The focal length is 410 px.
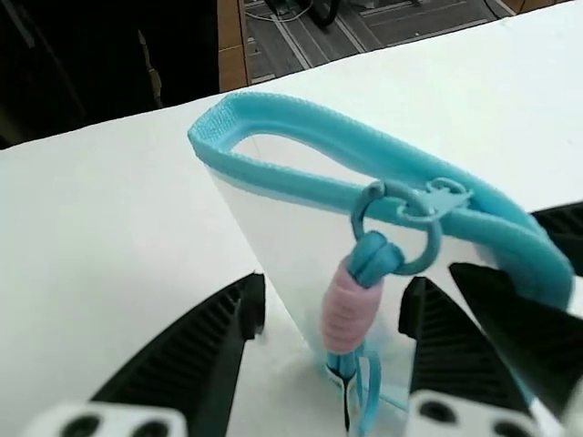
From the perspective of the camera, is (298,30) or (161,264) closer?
(161,264)

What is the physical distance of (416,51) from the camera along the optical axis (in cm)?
40.9

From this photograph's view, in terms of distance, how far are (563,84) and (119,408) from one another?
18.63 inches

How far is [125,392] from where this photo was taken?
0.265ft

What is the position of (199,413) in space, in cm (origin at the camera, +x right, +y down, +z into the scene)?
(-1.5, 3.7, 7.7)

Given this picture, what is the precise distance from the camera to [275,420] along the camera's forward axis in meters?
0.266

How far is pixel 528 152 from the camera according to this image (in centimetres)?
36.6

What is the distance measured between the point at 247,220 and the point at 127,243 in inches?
3.61

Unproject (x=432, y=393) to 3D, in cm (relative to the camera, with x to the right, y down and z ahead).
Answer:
(2.8, 3.3, 7.6)

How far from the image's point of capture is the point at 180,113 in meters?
0.367

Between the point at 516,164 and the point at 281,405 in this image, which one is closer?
the point at 281,405

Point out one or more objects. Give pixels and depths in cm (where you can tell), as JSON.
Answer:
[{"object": "pouch", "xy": [291, 228], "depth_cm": 32.5}, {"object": "zipper slider", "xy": [436, 198]}]

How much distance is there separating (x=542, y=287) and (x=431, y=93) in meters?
0.319

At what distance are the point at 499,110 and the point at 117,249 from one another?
35.4cm

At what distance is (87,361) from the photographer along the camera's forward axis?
0.279 meters

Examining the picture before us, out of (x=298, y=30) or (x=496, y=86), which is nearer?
(x=496, y=86)

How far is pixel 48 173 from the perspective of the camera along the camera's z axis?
338mm

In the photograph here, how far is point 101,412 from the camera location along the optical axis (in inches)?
2.90
